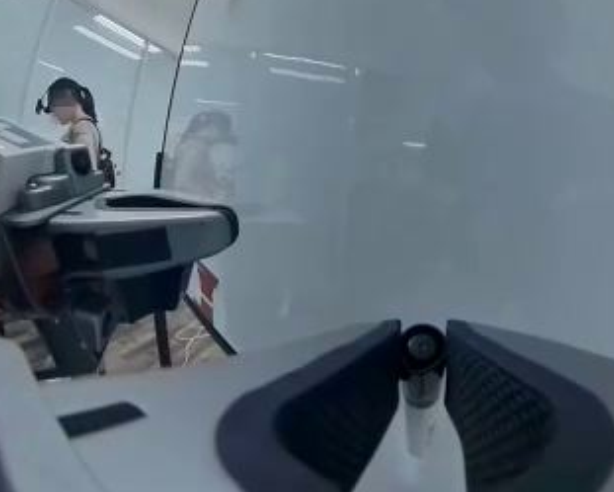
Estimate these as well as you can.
### At which pixel can you see a whiteboard, and how far away, in meters?
x=478, y=48, 0.14 metres

